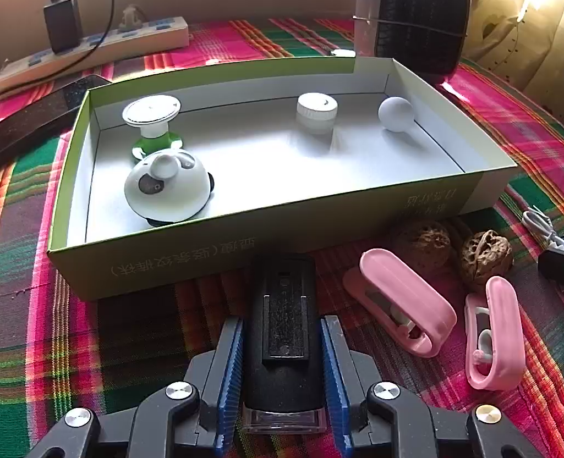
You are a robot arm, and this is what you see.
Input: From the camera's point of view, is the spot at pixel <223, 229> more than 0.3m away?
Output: no
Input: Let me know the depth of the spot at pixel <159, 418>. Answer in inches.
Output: about 2.6in
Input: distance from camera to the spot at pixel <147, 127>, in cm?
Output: about 17.4cm
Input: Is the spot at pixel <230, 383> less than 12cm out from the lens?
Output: yes
